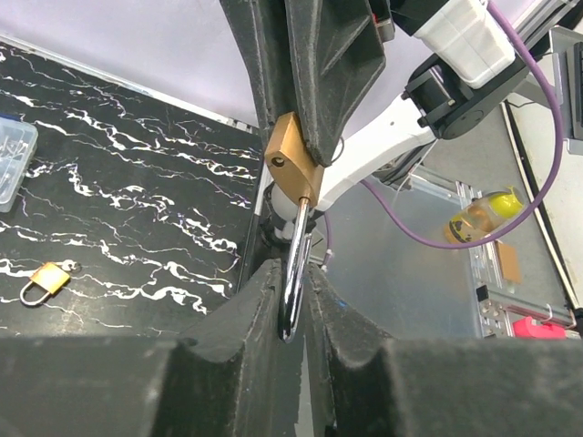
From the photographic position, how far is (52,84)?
0.687 meters

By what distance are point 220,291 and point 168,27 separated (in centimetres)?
47.1

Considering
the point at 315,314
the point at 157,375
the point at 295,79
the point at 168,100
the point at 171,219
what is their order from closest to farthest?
the point at 157,375 → the point at 315,314 → the point at 295,79 → the point at 171,219 → the point at 168,100

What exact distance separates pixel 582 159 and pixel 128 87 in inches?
108.88

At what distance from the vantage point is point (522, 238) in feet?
7.675

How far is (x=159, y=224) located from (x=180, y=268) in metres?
0.081

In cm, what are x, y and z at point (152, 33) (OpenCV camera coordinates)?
(-24.9, -33.2, 70.7)

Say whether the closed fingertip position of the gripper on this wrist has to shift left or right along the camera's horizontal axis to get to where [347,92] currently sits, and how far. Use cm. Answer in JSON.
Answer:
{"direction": "right", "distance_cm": 2.6}

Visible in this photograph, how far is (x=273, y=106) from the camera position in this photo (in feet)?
0.515

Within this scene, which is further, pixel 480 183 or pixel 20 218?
pixel 480 183

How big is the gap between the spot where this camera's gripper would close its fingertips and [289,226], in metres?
0.435

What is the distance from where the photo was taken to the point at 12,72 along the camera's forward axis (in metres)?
0.666

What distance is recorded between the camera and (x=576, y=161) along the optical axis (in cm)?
249.9

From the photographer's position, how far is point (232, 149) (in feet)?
2.534

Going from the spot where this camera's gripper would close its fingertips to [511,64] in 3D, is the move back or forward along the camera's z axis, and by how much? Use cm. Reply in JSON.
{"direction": "forward", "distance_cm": 27.4}

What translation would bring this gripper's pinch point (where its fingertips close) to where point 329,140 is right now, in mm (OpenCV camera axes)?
(16, -51, 11)

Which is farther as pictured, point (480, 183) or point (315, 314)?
point (480, 183)

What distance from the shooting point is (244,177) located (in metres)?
0.748

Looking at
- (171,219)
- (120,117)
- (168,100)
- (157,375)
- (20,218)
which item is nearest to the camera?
(157,375)

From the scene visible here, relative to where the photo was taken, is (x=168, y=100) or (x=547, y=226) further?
(x=547, y=226)

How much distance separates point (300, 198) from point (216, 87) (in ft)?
2.298

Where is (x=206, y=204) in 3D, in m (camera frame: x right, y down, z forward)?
(-0.147, -0.024, 0.682)

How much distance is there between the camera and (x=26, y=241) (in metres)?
0.537

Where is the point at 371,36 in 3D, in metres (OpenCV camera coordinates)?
(0.038, -0.086, 0.187)

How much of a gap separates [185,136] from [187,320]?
0.352 meters

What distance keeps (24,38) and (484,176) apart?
2.516 metres

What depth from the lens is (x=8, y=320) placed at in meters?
0.480
